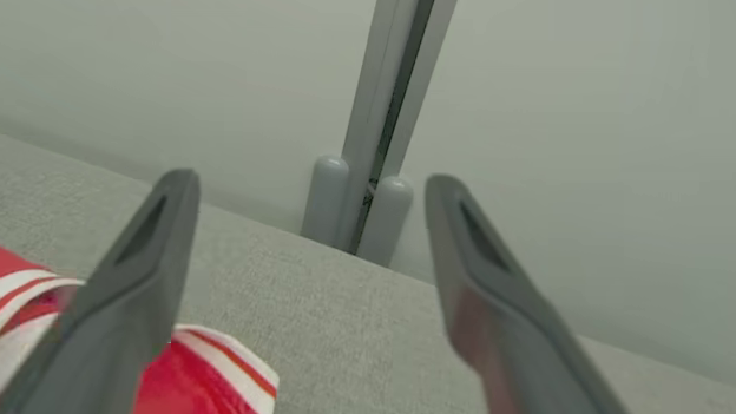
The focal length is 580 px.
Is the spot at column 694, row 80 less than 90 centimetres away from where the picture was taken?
yes
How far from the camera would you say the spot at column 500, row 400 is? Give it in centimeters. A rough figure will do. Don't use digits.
eight centimetres
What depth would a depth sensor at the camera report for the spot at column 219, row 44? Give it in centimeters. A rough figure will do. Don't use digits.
fifty-five centimetres
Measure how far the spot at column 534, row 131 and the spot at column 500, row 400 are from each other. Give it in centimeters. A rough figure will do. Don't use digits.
forty-eight centimetres
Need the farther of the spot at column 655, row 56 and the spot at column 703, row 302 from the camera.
the spot at column 703, row 302
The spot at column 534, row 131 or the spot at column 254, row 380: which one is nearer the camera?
the spot at column 254, row 380
